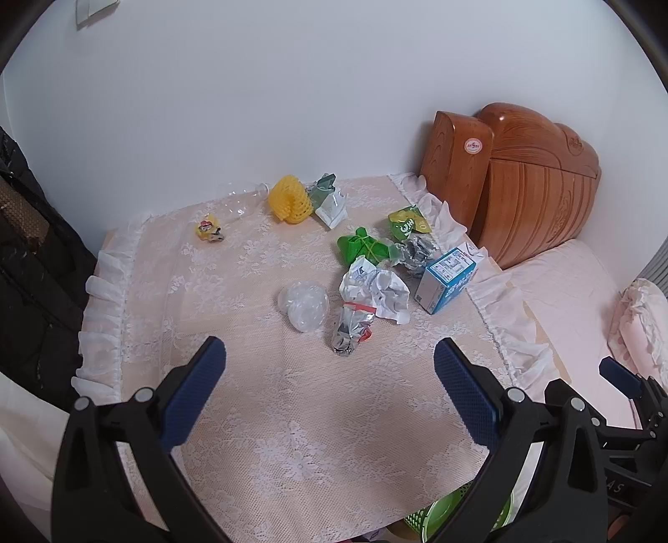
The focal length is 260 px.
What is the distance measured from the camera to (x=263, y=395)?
26.1 cm

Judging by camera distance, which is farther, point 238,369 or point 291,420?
point 238,369

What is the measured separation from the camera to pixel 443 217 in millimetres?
466

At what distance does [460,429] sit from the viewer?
23.3 centimetres

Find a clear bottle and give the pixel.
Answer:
(241, 201)

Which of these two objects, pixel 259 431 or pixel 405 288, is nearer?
pixel 259 431

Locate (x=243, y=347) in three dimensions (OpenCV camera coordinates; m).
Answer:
(-0.105, 0.093, 0.297)

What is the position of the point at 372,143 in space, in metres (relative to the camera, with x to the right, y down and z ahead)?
(0.094, -0.276, 0.499)

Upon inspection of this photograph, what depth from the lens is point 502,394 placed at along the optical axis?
0.210 ft

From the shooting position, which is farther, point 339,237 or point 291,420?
point 339,237

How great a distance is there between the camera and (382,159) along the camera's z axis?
1.762ft

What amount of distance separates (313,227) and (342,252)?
0.089 m

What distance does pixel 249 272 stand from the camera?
0.372 metres

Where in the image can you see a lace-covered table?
(292, 418)

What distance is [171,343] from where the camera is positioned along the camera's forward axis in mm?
288

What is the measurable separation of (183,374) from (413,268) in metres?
0.341

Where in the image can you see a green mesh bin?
(436, 515)

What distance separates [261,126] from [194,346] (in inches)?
14.96

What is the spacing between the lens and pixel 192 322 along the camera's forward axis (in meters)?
0.311

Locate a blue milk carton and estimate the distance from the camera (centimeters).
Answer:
(446, 280), 29.7 centimeters

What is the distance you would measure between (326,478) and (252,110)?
540 millimetres

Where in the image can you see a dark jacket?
(29,272)

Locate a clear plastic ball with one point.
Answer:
(304, 305)
